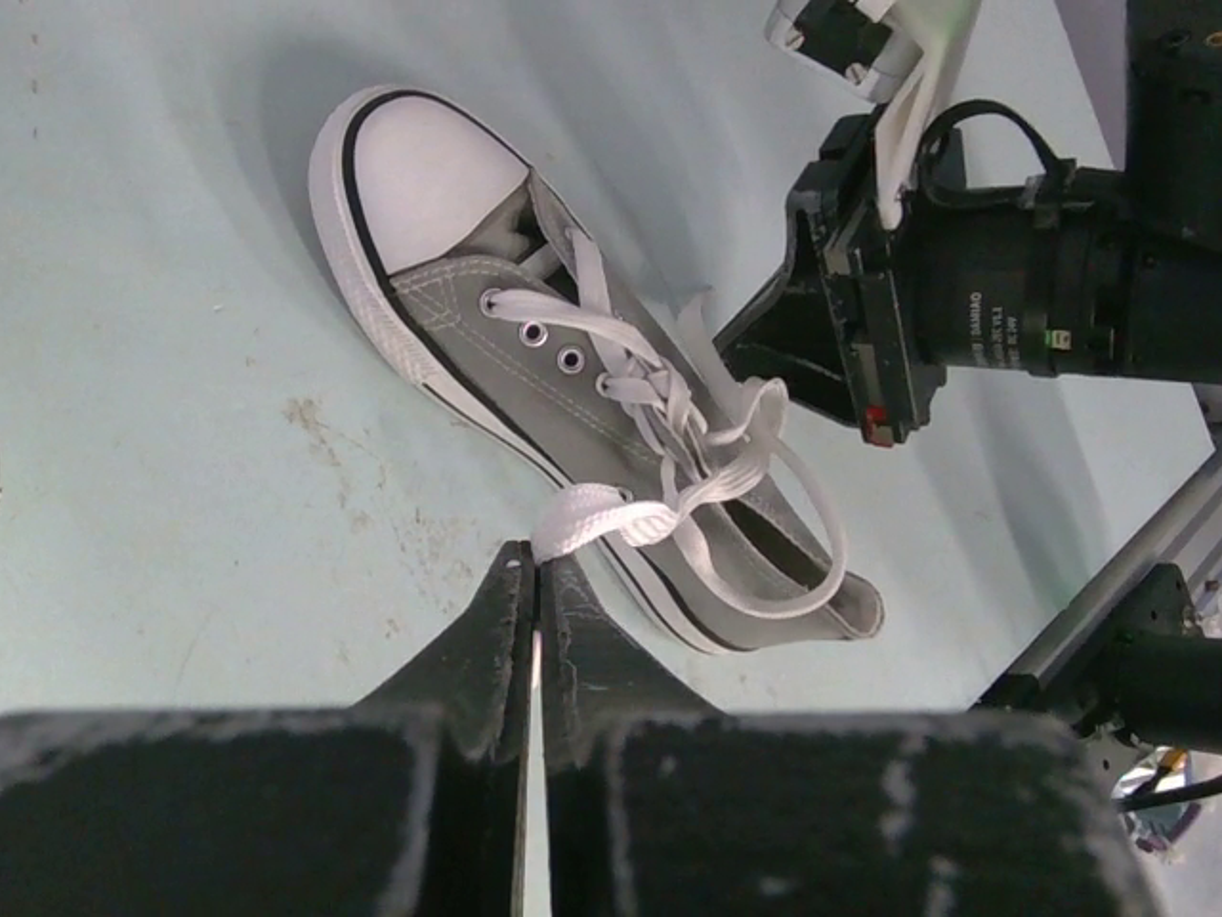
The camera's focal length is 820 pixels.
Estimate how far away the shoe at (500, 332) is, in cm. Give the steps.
Physical size ≈ 24.3 cm
Edges: (311, 168), (850, 637)
Apparent size = √((850 - 311)² + (637 - 168)²) = 714 px
Depth = focal length × physical size / apparent size = 820 × 24.3 / 714 = 27.9 cm
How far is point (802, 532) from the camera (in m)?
0.306
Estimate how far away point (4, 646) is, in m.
0.226
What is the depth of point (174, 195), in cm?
26.3
